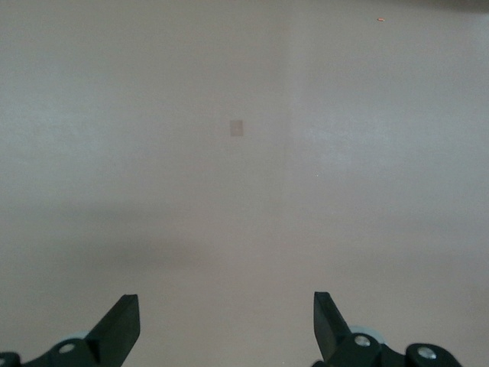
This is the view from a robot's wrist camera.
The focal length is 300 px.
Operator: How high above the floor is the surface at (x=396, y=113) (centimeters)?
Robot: It's 0.0cm up.
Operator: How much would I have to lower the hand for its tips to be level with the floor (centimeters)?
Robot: The drop is 39.9cm.
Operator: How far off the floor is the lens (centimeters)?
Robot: The camera is at 55.8cm.
